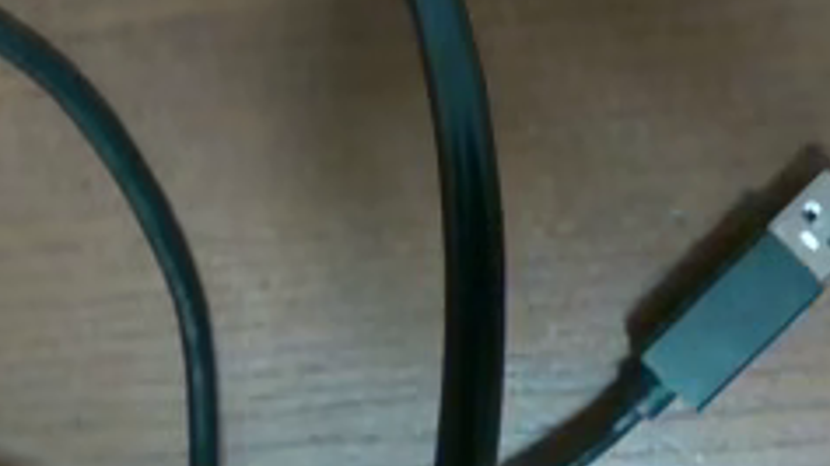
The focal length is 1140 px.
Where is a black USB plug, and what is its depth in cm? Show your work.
Pixel: (761, 289)
Edge pixels: (730, 262), (789, 322)
Span in pixels = √((789 - 730)² + (322 - 262)²) = 84 px
True span ≈ 1.3 cm
Depth = focal length × true span / span in pixels = 1140 × 1.3 / 84 = 17.6 cm
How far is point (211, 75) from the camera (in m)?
0.177
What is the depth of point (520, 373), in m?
0.182
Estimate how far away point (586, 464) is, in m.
0.181
